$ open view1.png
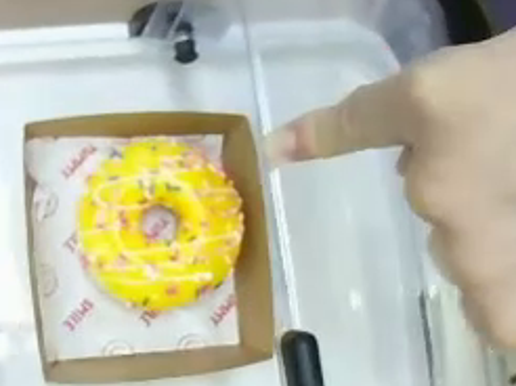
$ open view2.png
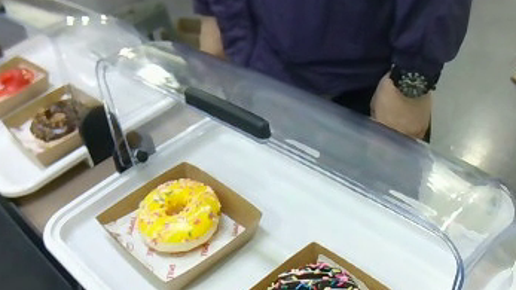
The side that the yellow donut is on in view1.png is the left.
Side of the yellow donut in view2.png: left.
